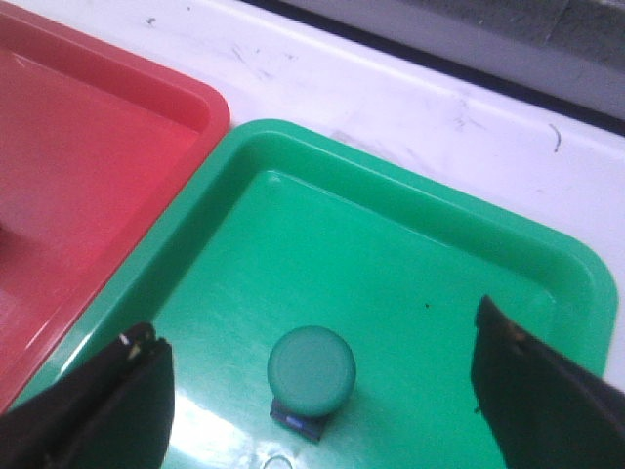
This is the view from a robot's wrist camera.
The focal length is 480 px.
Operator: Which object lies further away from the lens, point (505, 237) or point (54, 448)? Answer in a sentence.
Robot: Point (505, 237) is more distant.
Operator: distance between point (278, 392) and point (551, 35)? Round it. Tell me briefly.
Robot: 30 centimetres or so.
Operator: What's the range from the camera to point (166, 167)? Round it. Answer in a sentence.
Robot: It's about 35 centimetres away.
